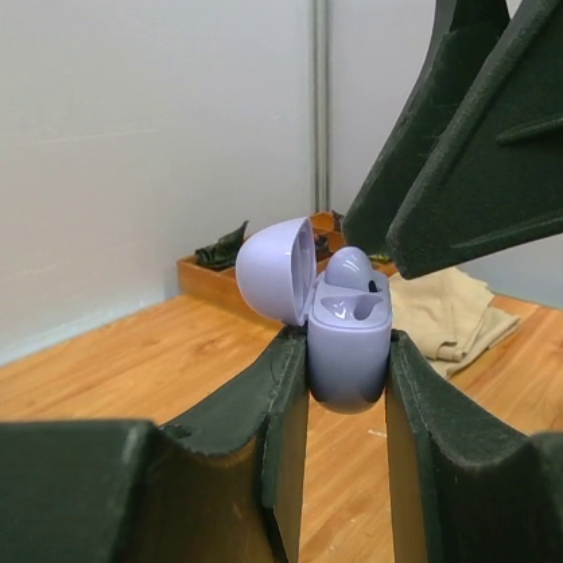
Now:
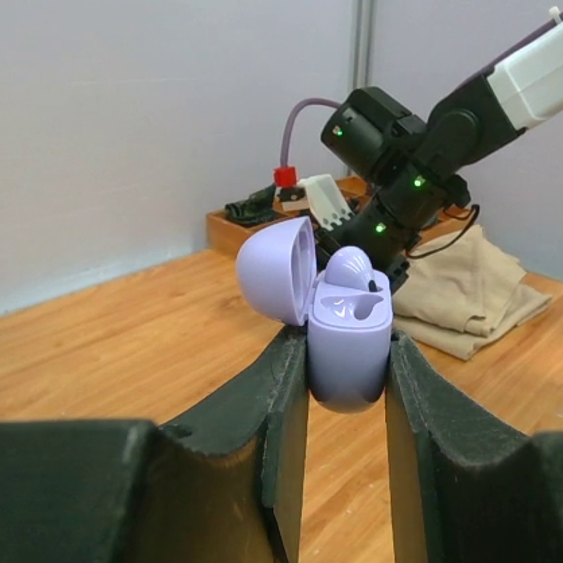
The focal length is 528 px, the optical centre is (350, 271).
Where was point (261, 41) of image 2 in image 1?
[222, 89]
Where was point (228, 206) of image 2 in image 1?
[198, 251]
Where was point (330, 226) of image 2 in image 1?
hidden
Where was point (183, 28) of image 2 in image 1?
[144, 83]
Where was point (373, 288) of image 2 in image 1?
moved
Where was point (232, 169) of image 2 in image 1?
[200, 214]
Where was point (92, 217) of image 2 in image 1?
[61, 272]
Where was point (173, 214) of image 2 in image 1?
[143, 263]
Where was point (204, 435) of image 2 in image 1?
on the gripper
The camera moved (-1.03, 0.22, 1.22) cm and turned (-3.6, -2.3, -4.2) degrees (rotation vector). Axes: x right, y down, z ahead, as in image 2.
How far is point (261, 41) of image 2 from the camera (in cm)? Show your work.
Match in image 1: (222, 89)
Lens distortion: small
Corrected for the turn = (222, 89) rotated by (3.6, 2.3, 4.2) degrees = (256, 44)
Disparity in x = 256 - 261 = -5 px, too small to triangulate
Estimated depth ≈ 77.7 cm
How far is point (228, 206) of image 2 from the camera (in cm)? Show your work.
Match in image 1: (198, 251)
Lens distortion: small
Corrected for the turn = (198, 251) rotated by (3.6, 2.3, 4.2) degrees = (223, 208)
Disparity in x = 223 - 228 = -5 px, too small to triangulate
Estimated depth ≈ 76.5 cm
